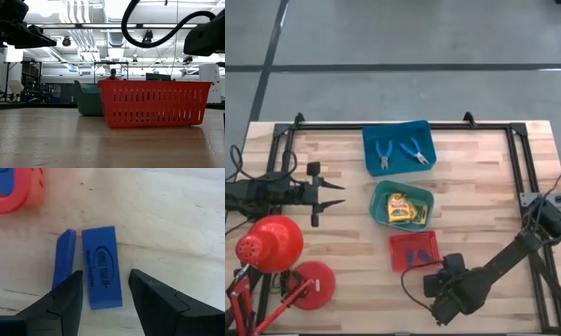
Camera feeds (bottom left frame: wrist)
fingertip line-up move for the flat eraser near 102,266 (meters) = left by 0.006, up by 0.010
